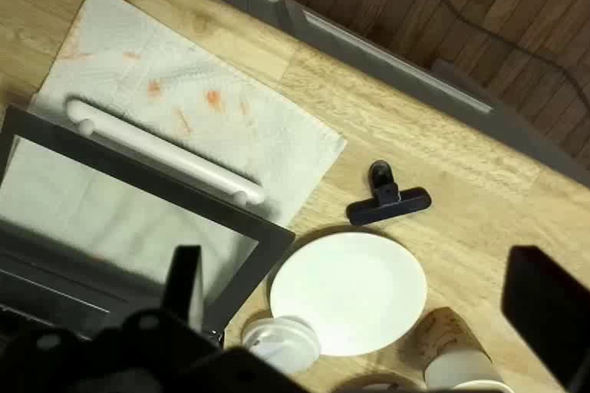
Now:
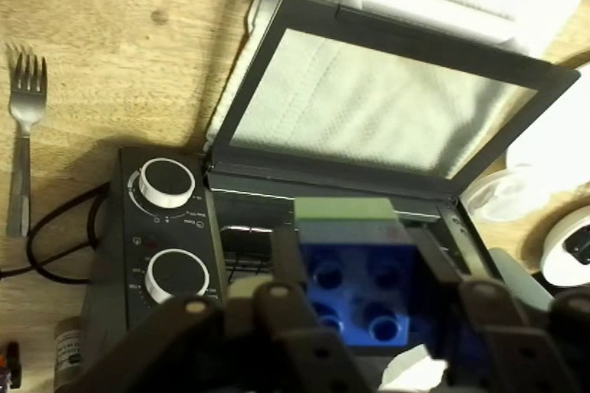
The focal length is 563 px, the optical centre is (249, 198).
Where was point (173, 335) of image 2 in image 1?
on the gripper
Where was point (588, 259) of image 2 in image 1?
out of view
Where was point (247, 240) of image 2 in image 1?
[0, 315]
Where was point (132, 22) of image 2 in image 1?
out of view
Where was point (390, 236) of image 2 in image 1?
moved
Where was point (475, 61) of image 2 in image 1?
[182, 199]
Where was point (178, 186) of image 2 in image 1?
out of view
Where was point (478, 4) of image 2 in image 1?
[223, 159]
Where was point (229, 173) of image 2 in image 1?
out of view
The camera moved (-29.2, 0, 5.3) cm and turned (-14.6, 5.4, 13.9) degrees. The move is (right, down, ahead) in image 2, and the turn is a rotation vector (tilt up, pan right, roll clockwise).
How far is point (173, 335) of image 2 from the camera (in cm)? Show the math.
Match in image 1: it moves with the camera, so can't triangulate
Depth by eye ≈ 10.9 cm
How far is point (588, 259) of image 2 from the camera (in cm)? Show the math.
Match in image 1: out of view, so can't triangulate
Depth by eye ≈ 71.5 cm
